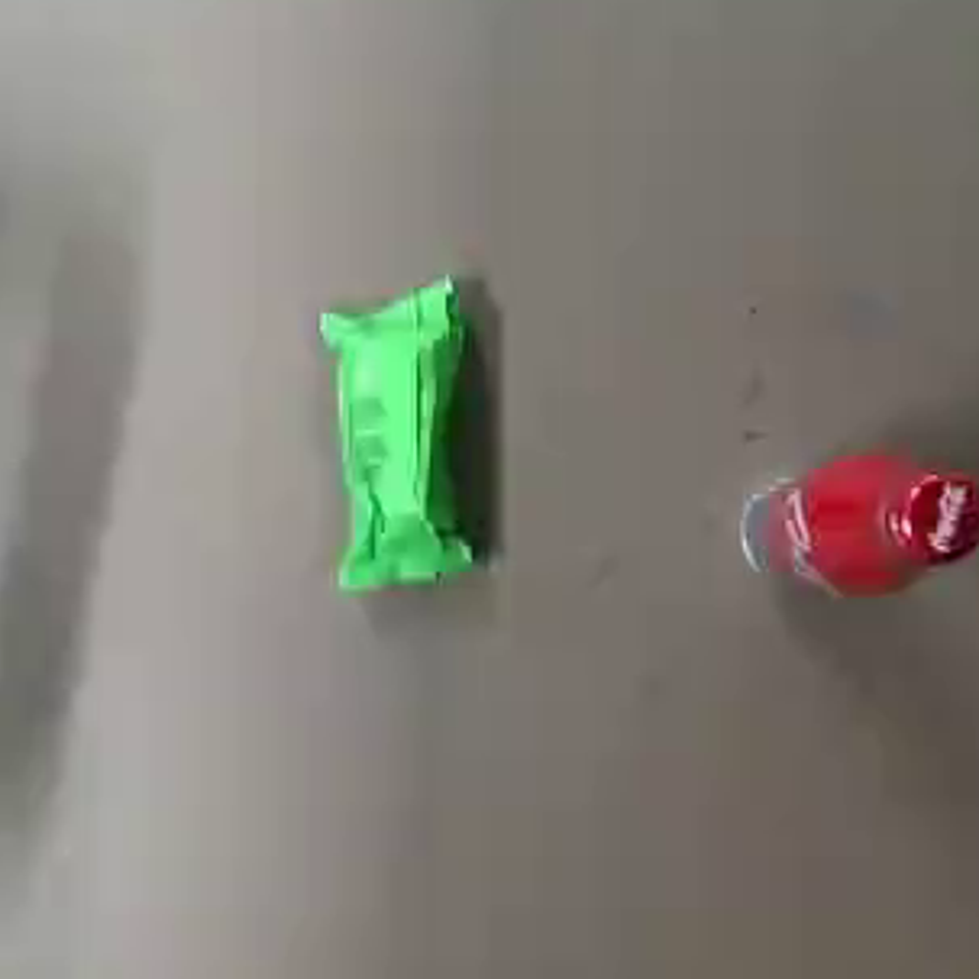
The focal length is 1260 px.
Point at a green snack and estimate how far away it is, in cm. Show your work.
Pixel: (402, 350)
Edge pixels: (390, 306), (411, 583)
Span in the image = sqrt((411 - 390)^2 + (583 - 306)^2) = 278 px
Real span ≈ 11.9 cm
Depth = focal length * real span / span in the image = 1260 * 11.9 / 278 = 53.9 cm
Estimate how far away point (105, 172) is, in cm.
54.8
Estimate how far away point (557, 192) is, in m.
0.547
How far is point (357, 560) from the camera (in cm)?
54.2
